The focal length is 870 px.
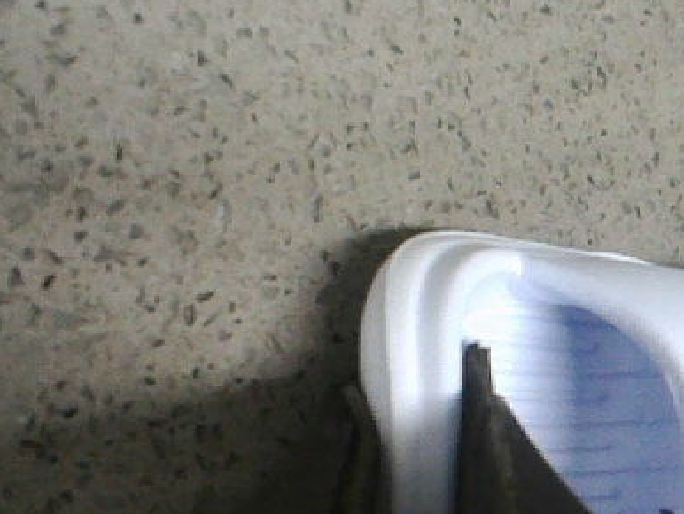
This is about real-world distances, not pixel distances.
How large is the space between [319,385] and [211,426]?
1.8 cm

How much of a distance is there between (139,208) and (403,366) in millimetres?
42

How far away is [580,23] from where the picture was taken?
0.567ft

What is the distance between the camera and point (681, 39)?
190 millimetres

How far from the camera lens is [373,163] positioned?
142 millimetres

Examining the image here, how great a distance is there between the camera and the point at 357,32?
143mm

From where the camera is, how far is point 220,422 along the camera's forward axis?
0.402ft

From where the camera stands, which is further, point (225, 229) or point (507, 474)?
point (225, 229)

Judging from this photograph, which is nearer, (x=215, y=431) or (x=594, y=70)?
(x=215, y=431)

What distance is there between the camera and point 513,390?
15.5 cm

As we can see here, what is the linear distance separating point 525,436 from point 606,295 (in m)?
0.055

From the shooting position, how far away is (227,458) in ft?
0.401

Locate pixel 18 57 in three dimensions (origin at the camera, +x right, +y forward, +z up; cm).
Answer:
(-4.1, 11.5, 2.5)

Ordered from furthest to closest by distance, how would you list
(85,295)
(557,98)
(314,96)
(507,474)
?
(557,98) → (314,96) → (85,295) → (507,474)

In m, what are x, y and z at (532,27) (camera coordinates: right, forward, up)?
(0.037, 0.166, 0.044)

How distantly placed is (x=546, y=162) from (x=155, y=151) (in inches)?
3.00

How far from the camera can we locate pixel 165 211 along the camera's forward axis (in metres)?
0.122

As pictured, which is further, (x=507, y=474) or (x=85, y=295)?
(x=85, y=295)

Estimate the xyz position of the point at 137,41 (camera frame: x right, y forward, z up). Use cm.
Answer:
(-2.8, 12.3, 3.0)

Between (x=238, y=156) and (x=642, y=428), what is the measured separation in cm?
8.8

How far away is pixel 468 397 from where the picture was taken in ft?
0.396

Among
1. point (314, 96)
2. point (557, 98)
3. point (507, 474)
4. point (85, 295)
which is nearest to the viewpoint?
point (507, 474)

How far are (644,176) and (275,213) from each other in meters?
0.087
